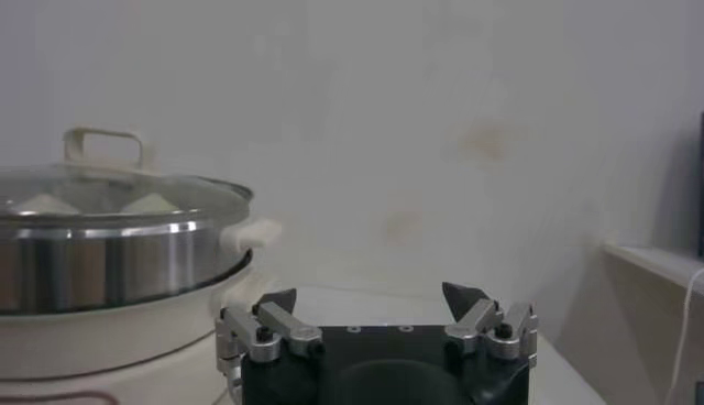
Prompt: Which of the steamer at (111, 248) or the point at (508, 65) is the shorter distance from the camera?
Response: The steamer at (111, 248), I think.

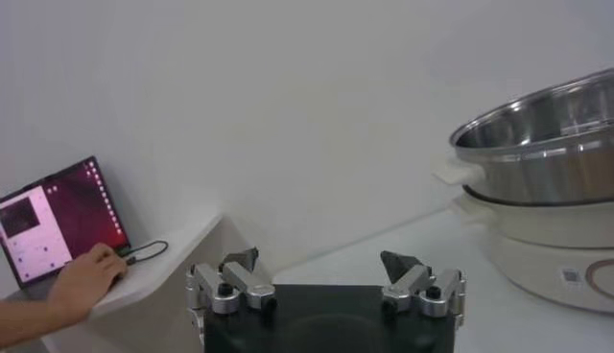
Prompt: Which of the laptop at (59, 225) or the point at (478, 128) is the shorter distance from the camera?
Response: The point at (478, 128), I think.

